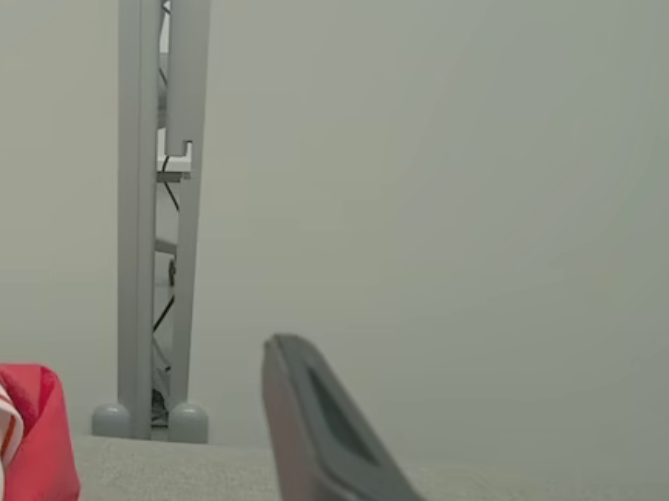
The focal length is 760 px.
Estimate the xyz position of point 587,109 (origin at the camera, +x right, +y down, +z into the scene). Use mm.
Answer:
(192, -111, 700)

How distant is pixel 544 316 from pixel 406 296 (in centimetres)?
11.8

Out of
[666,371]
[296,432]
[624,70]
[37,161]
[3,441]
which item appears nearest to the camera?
[296,432]

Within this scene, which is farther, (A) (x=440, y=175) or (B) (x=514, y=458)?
(B) (x=514, y=458)

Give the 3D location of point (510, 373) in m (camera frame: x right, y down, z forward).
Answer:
(0.150, 0.112, 0.757)

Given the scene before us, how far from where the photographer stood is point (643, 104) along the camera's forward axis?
70.5 centimetres

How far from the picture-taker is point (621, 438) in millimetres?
788

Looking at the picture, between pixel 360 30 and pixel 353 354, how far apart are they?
0.283 metres

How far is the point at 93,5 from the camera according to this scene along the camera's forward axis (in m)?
0.606

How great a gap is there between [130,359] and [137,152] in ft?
0.644

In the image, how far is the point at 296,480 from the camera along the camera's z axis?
8.9 cm

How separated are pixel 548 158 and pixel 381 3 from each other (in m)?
0.188

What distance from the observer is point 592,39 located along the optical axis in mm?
685

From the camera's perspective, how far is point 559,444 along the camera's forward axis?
0.783 metres

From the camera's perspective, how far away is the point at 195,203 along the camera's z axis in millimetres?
675

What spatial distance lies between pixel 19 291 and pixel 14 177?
0.350 feet

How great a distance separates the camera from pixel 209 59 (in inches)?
25.37

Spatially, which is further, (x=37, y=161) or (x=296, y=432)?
(x=37, y=161)

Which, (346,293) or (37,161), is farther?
(346,293)

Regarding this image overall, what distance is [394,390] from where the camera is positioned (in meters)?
0.749

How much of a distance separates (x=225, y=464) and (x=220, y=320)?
29.4cm

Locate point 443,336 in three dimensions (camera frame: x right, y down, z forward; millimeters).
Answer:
(92, 78, 739)

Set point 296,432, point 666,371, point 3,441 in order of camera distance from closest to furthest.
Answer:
point 296,432 → point 3,441 → point 666,371
